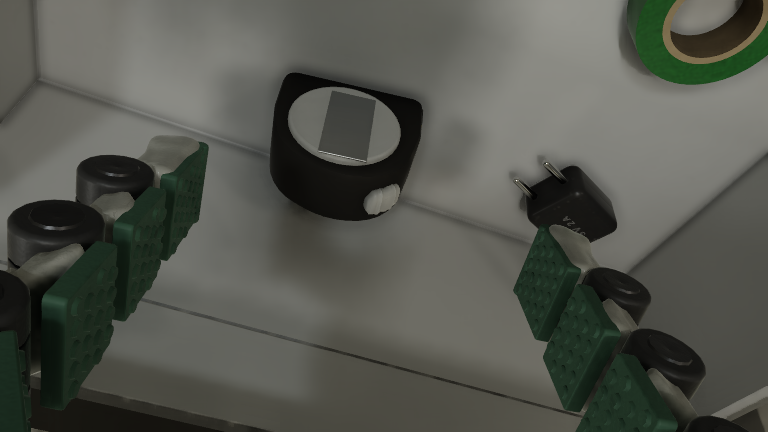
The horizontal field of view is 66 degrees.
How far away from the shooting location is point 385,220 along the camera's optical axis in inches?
13.58

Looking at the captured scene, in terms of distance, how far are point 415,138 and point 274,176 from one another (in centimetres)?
7.0

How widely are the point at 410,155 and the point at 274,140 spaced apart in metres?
0.06

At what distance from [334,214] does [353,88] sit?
0.07 metres

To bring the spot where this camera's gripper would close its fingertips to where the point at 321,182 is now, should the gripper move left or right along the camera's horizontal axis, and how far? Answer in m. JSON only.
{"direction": "left", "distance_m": 0.024}

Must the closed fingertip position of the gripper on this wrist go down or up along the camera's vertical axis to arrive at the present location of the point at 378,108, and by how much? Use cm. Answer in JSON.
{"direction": "up", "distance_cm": 5.8}

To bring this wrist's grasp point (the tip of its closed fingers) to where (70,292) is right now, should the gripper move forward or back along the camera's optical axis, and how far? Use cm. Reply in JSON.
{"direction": "back", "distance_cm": 6.2}

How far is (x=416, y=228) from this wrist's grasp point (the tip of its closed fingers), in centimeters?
20.2

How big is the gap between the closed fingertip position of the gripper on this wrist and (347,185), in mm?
116

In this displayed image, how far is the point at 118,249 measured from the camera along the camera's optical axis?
10.9 cm

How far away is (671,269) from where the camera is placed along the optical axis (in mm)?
355

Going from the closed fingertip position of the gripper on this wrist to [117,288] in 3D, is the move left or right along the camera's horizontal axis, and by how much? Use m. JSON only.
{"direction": "left", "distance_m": 0.047}

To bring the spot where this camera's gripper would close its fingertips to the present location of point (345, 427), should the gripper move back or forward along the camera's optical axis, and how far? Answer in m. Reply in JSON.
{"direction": "forward", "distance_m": 0.107}

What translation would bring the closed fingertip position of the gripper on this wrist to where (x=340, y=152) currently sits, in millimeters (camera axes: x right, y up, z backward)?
(-15, 34, -111)

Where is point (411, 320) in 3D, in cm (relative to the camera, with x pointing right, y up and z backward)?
(1.4, -5.4, -30.6)

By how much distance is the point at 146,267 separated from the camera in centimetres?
11.9

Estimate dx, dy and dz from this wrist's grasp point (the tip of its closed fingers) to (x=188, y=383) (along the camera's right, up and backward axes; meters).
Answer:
(-0.077, -0.063, -0.095)

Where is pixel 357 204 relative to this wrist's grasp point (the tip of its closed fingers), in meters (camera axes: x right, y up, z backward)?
(-0.009, 0.012, -0.123)

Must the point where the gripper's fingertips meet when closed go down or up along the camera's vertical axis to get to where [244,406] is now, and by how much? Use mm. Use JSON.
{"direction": "down", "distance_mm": 73}

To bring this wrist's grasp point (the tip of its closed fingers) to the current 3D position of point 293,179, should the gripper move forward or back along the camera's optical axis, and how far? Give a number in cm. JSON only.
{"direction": "forward", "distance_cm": 12.1}
